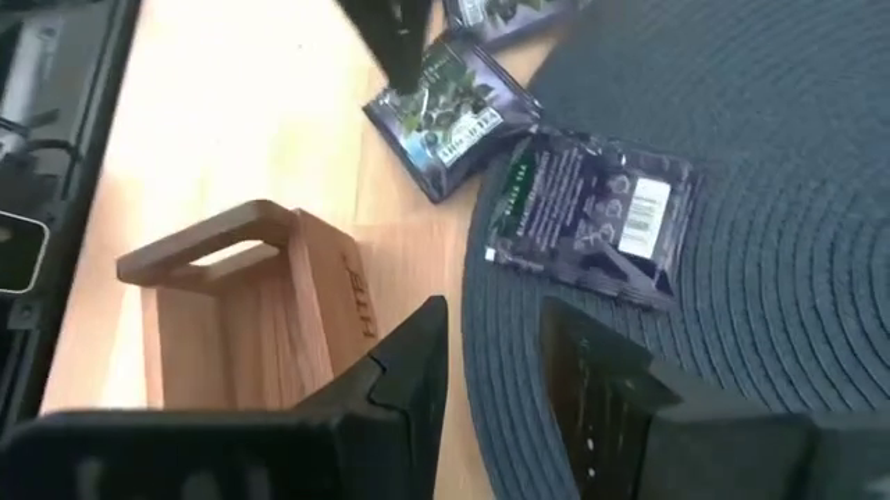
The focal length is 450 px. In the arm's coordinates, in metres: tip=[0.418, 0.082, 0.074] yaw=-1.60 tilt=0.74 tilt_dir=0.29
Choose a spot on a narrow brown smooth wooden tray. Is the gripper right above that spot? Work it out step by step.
Narrow brown smooth wooden tray: at (238, 313)
Where the gripper would land: (526, 359)
Offset right in the picture ≈ -0.133 m
Offset up in the picture ≈ 0.023 m
Picture right, in the arm's axes = (cos(yaw), sin(yaw)) = (cos(-1.60), sin(-1.60)) = (-0.029, -1.000)
Picture up, in the arm's axes = (-sin(yaw), cos(yaw)) = (1.000, -0.029)
Move = offset right × picture right + offset up × picture up = -0.133 × (-0.029, -1.000) + 0.023 × (1.000, -0.029) = (0.027, 0.132) m
New position = tip + move = (0.418, 0.082) + (0.027, 0.132) = (0.445, 0.214) m
Distance to move = √(0.027² + 0.132²) = 0.135 m
Lined up (within 0.02 m)? 0.135 ≥ 0.02, so no
